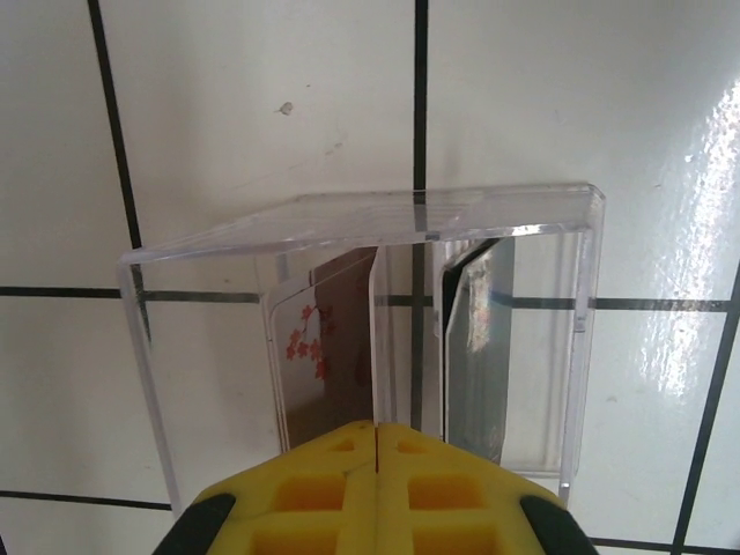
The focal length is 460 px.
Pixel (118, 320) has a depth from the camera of 17.3 centimeters.
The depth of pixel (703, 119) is 12.9 centimeters.
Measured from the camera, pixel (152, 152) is 15.1 centimeters away.
